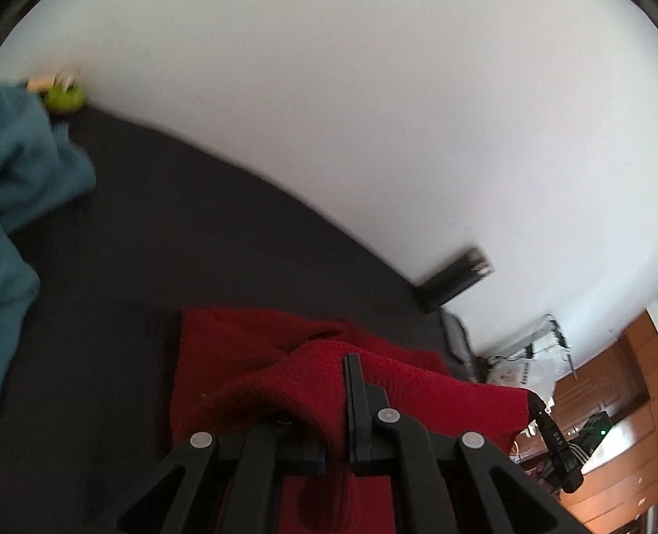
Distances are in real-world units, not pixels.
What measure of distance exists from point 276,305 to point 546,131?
0.55 metres

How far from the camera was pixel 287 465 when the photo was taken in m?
0.06

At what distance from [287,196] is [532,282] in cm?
77.9

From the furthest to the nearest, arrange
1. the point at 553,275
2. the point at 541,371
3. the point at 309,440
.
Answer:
the point at 541,371 → the point at 553,275 → the point at 309,440

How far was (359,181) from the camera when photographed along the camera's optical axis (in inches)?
16.84

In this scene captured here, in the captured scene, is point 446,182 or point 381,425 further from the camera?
point 446,182

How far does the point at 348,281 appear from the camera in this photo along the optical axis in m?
0.43

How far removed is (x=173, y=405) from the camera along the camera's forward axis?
0.15 m

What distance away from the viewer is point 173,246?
0.23m

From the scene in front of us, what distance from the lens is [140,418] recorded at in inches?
5.03

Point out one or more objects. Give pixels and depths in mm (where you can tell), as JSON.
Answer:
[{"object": "red ribbed knit garment", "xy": [259, 361]}, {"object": "small green toy", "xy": [64, 97]}, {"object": "black cloth-covered table", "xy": [205, 235], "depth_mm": 271}, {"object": "crumpled teal garment", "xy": [11, 198]}]

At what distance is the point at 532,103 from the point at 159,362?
0.60 metres

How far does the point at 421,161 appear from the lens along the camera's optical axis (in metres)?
0.41

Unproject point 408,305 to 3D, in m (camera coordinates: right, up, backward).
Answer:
(0.165, -0.079, -0.549)

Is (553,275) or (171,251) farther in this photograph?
(553,275)

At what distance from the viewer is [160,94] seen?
264 mm

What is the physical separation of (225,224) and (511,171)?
49.9cm

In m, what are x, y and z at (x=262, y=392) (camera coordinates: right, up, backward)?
(-0.021, -0.039, -0.078)
